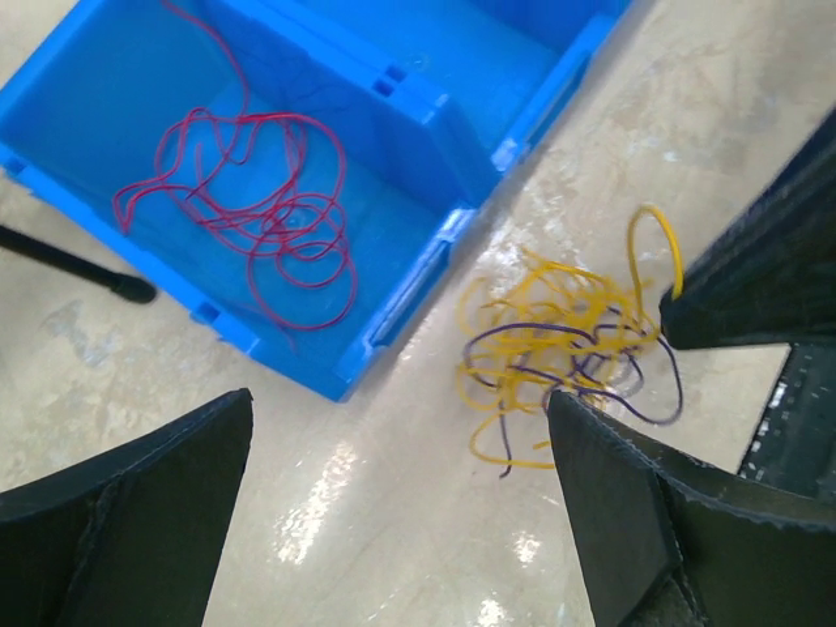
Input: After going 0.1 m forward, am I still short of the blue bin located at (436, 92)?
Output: Yes.
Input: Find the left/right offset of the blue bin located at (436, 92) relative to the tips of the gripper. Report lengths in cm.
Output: 1.5 cm right.
